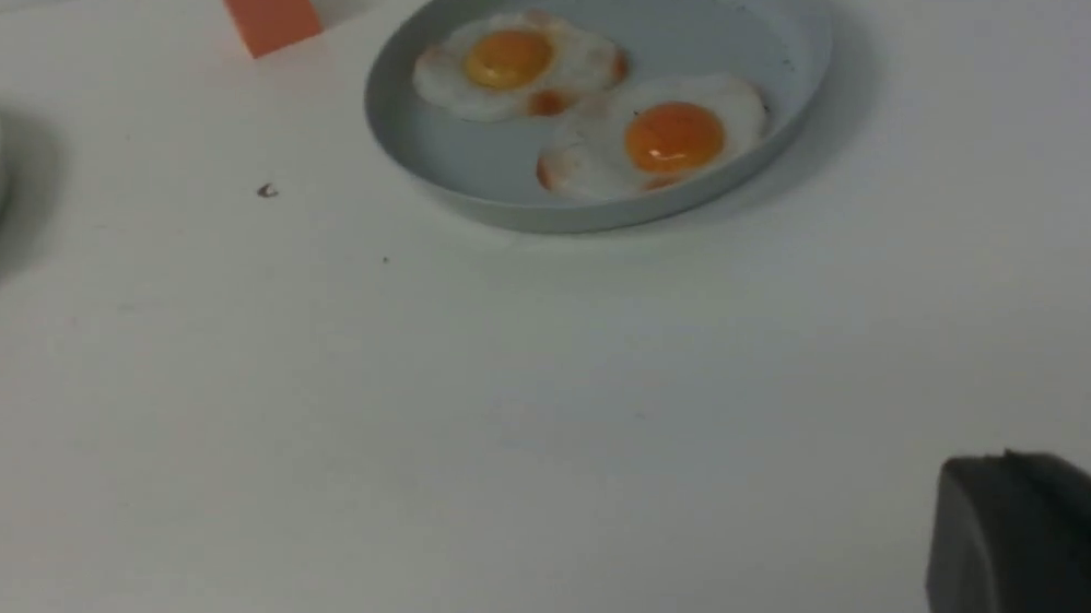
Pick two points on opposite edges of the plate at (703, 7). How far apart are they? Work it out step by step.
True size ≈ 18.3 cm
Edge pixels: (371, 129), (831, 37)
Size in pixels = √((831 - 371)² + (129 - 37)²) = 469 px
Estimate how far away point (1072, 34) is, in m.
0.387
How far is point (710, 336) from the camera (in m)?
0.310
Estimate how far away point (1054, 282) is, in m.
0.303
